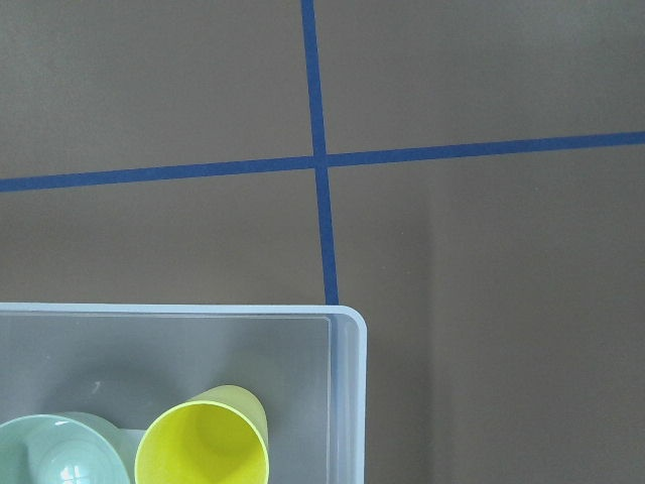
- what's the real distance the yellow cup at (x=202, y=448) to the surface at (x=626, y=356)
- 33.0 centimetres
- What is the depth value of the yellow cup at (x=202, y=448)?
- 34.2 centimetres
- What distance separates the surface at (x=626, y=356) from the camera?
- 36.3 centimetres
- From where the camera stands, is the surface at (x=397, y=189) or the surface at (x=362, y=329) closer?
- The surface at (x=362, y=329)
- Depth reading at the surface at (x=182, y=264)?
- 36.0 centimetres
- What distance separates the mint-green bowl at (x=50, y=454) from the camera?
- 35.0 centimetres
- Need depth of the surface at (x=13, y=79) from the camera.
- 36.5 centimetres
- Could you tell me how far apart the surface at (x=7, y=127) and the mint-green bowl at (x=50, y=454) really are?
- 25.2 centimetres
